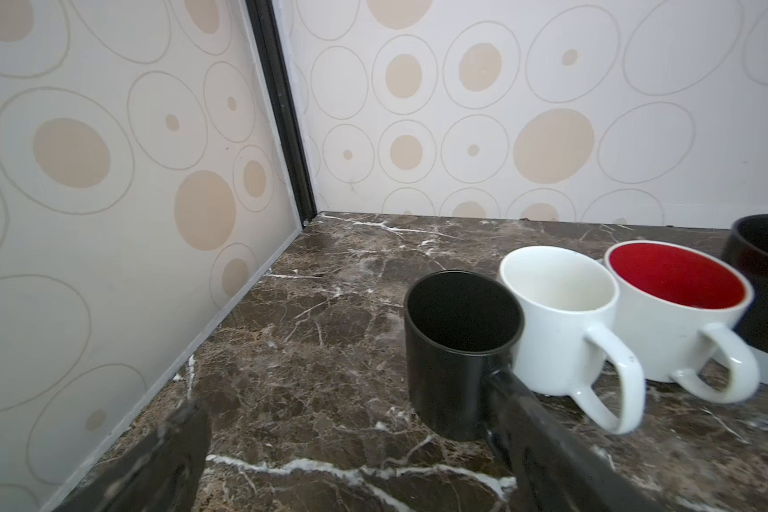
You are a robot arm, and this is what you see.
Relative to the gripper, is the handle at [714, 337] on the left?
no
Relative to the gripper, is the black mug at [471, 399] on the left?
no
Relative to the gripper, is the white ceramic mug at [560, 283] on the left?
no
Along the gripper's pointing direction, how far is the fingertip plane from the white ceramic mug at [560, 283]?
0.165 metres
